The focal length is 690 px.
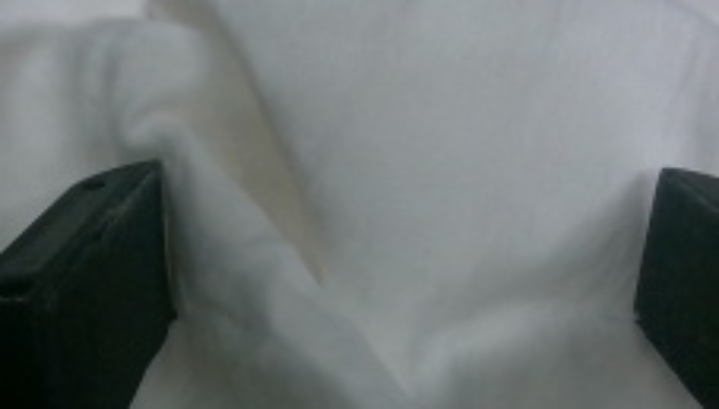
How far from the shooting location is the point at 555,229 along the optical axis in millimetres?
132

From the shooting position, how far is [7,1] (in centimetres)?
15.6

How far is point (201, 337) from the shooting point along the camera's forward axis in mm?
110

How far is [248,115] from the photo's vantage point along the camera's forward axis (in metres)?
0.139

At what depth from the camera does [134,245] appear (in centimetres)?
9.1

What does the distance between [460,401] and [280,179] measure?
0.053m

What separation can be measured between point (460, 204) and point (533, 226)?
0.014 meters

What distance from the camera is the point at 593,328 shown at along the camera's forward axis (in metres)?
0.126

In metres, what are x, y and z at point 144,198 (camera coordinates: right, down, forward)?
(-0.030, -0.001, 0.095)

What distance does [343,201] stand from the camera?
128 mm

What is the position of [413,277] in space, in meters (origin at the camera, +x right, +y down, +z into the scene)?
(0.010, 0.013, 0.124)

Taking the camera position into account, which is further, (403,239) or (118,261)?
(403,239)

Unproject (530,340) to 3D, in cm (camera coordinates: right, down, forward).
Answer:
(3.0, 2.4, 12.4)

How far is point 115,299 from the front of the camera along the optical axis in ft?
0.275

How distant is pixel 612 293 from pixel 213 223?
0.245 ft

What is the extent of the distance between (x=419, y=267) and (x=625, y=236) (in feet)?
0.137

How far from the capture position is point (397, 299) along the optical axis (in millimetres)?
122

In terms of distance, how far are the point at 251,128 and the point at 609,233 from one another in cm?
7.3

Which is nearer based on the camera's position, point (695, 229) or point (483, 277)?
point (695, 229)
